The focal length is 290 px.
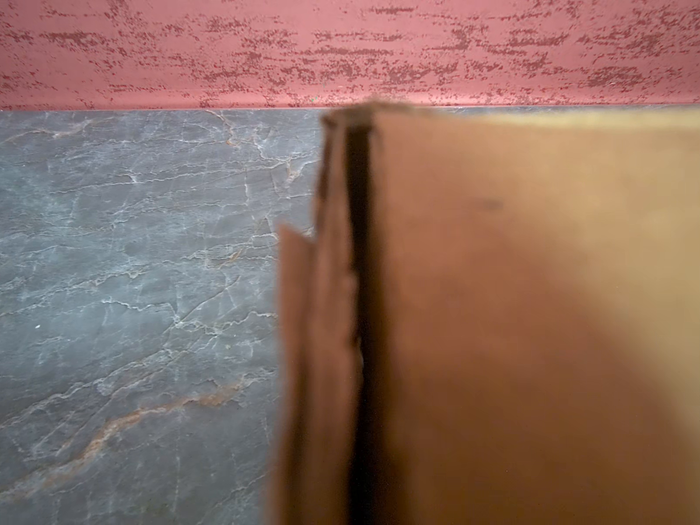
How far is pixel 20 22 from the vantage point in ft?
0.922

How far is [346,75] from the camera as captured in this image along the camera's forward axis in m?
0.297

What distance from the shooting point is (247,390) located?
171mm

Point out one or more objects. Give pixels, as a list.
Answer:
- blurred cardboard (534,318)

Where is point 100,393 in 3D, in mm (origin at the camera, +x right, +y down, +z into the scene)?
(-143, 71, 175)

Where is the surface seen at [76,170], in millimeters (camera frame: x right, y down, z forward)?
(-244, -77, 271)

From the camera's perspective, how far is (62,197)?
0.842 feet

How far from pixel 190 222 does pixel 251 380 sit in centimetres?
13.0

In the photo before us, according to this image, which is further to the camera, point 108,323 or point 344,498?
point 108,323

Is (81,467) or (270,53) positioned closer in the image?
(81,467)

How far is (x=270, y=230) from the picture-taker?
22.5 cm

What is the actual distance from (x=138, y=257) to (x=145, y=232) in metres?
0.022

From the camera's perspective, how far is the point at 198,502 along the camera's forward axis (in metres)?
0.147

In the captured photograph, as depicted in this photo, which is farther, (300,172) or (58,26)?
(58,26)

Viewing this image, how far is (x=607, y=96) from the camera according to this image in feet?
0.962

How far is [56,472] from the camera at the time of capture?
158mm

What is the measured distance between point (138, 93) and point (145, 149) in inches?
3.88
